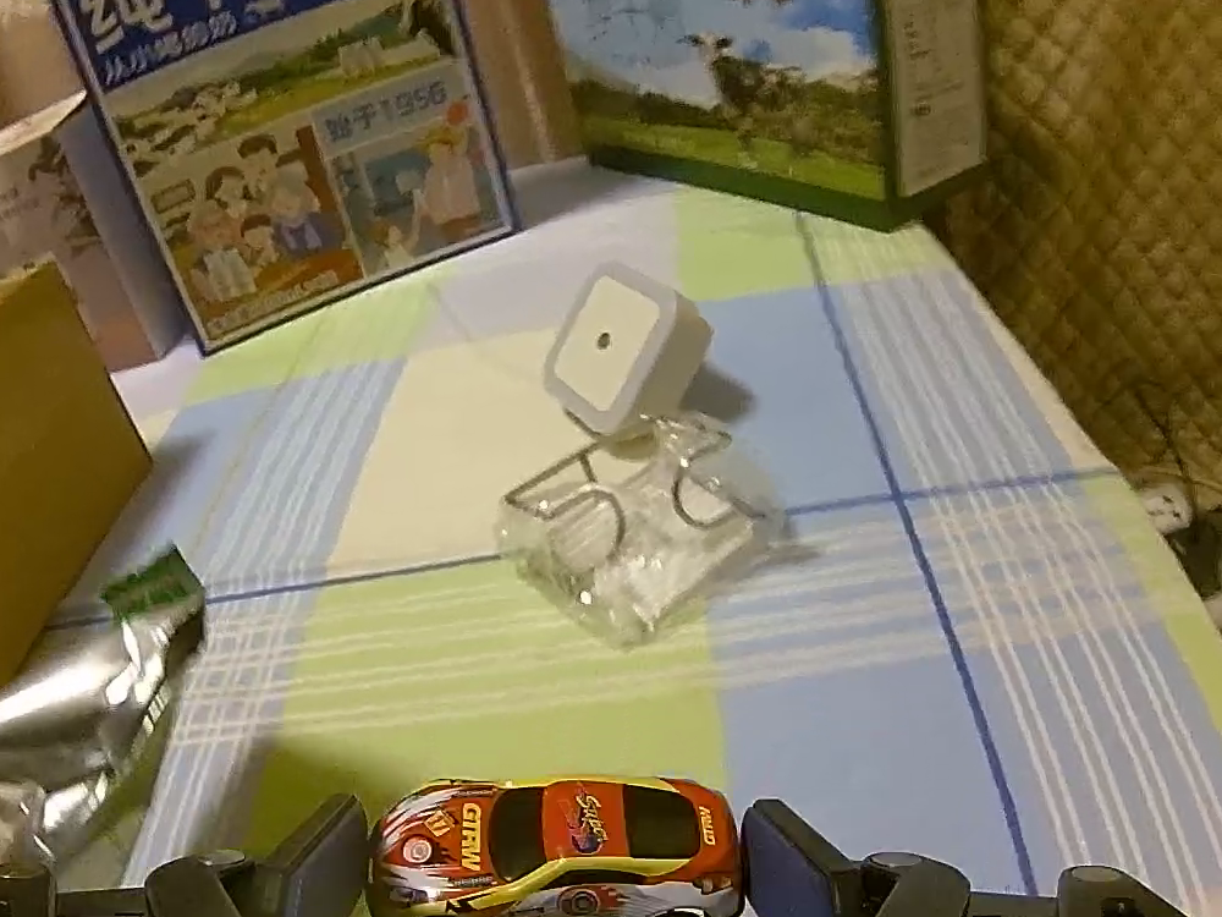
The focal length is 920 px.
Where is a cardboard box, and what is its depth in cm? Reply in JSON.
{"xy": [777, 40], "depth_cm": 43.1}
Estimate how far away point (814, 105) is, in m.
0.443
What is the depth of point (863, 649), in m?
0.270
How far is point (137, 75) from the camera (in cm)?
41.5
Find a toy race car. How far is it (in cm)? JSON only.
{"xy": [554, 863], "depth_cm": 12.4}
